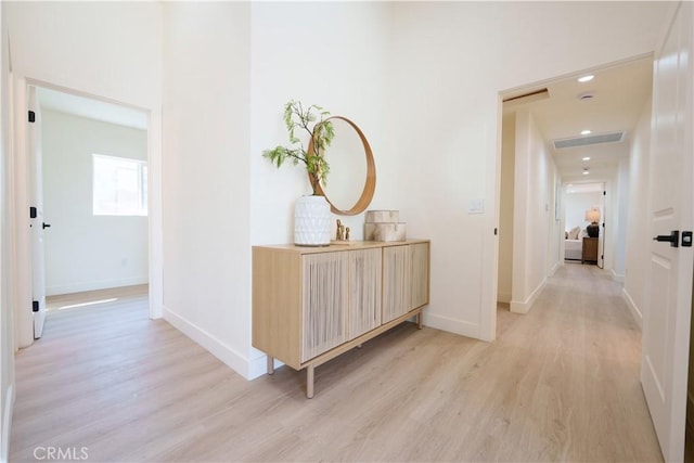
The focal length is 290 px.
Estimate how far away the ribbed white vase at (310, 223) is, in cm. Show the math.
Opposite edges: (313, 194), (313, 246)
Real size: about 31.6 cm
Apparent size = 246 - 194 = 52 px
Distance from the camera = focal length * real size / apparent size = 290 * 31.6 / 52 = 176.2 cm
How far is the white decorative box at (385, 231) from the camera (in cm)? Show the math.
Opposite edges: (364, 232), (405, 232)
Real size: about 34.4 cm
Apparent size = 405 - 364 = 41 px
Distance from the camera = focal length * real size / apparent size = 290 * 34.4 / 41 = 243.3 cm
